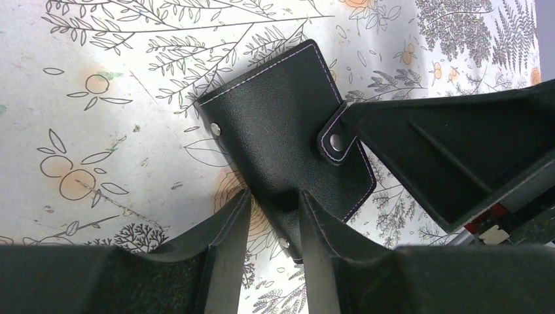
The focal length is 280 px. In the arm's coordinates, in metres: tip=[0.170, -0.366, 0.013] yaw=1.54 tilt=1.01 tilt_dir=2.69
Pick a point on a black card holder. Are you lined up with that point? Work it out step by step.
Black card holder: pixel (272, 108)
Spot straight below the gripper: (274, 195)
Offset right in the picture ~ -0.003 m
Offset up in the picture ~ 0.045 m
Picture right, in the arm's axes = (cos(yaw), sin(yaw)) = (cos(1.54), sin(1.54)) = (0.031, 1.000)
Picture up, in the arm's axes = (-sin(yaw), cos(yaw)) = (-1.000, 0.031)
Move = offset right * picture right + offset up * picture up = -0.003 * (0.031, 1.000) + 0.045 * (-1.000, 0.031) = (-0.045, -0.002) m
Target = tip + move = (0.170, -0.366) + (-0.045, -0.002) = (0.125, -0.368) m
Length of the move = sqrt((-0.045)**2 + (-0.002)**2) = 0.045 m
Lined up (within 0.02 m)? 0.045 >= 0.02, so no
